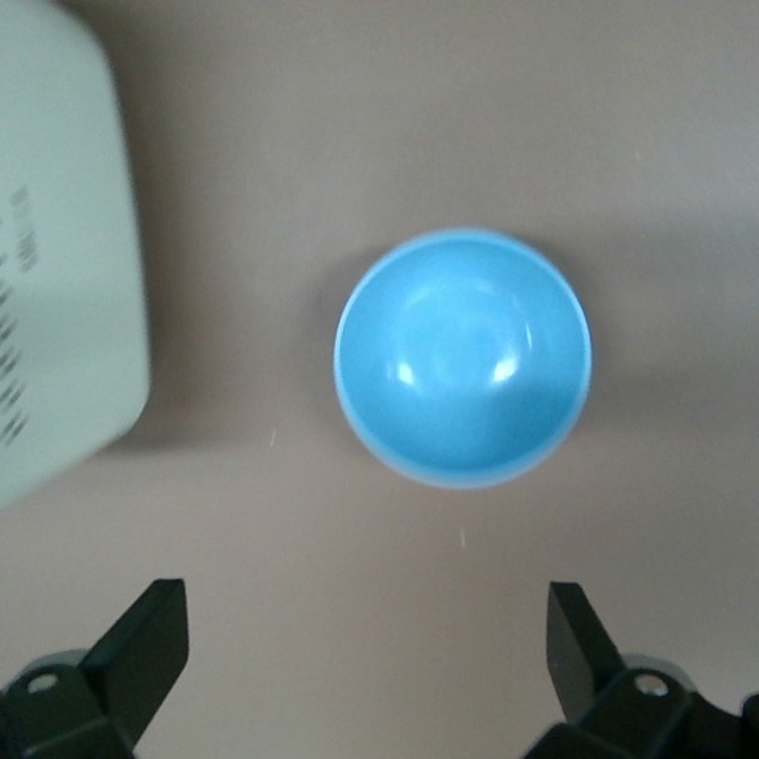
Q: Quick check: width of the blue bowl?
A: It measures about 13.6 centimetres.
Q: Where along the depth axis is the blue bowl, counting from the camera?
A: I'd say 35.1 centimetres.
